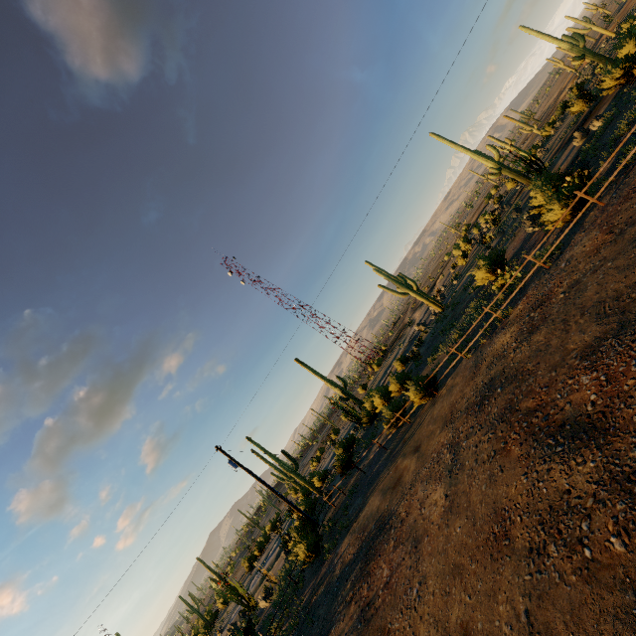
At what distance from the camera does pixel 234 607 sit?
39.2 meters

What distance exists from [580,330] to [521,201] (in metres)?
28.4

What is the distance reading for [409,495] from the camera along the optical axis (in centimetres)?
1118

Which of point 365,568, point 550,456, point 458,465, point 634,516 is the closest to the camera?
point 634,516

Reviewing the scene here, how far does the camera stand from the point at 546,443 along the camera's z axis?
20.2ft

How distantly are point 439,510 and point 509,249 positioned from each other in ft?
65.2

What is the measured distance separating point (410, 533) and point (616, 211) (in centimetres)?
1162

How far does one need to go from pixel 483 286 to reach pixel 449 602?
67.3 ft

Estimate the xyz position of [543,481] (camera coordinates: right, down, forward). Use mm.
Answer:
(4012, 2914, 5668)

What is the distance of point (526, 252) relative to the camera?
17188mm

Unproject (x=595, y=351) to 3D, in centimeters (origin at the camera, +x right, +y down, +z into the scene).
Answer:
(561, 67, 642)

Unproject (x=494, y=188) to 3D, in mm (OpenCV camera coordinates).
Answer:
(43404, -31911, 78250)

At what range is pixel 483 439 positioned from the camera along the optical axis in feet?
28.0

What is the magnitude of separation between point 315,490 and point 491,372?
2410cm

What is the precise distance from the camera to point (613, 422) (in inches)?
199

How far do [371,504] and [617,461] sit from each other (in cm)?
1245

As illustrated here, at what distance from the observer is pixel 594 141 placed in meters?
18.2

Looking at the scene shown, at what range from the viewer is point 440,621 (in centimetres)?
602

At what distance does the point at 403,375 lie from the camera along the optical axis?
77.7ft

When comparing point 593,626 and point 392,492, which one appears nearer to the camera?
point 593,626

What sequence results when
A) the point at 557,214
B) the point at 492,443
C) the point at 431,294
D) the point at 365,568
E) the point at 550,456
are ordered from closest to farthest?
the point at 550,456, the point at 492,443, the point at 365,568, the point at 557,214, the point at 431,294

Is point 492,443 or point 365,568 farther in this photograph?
point 365,568
